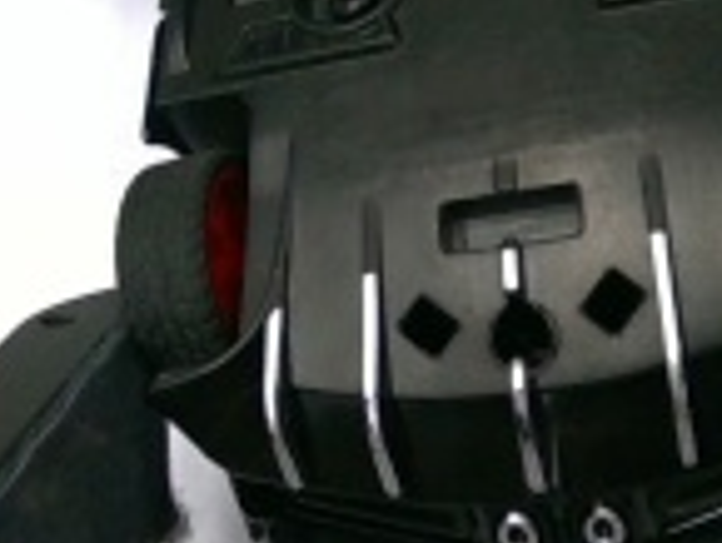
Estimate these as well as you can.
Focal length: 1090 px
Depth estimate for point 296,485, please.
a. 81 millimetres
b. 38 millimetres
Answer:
a
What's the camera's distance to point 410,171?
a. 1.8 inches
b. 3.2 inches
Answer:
b
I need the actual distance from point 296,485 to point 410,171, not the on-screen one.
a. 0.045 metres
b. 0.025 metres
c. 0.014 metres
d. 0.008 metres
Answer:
b
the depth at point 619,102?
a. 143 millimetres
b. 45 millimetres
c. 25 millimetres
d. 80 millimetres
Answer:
d
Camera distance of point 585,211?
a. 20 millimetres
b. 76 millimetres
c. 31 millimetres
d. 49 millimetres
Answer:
b
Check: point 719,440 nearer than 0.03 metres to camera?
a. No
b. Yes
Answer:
a
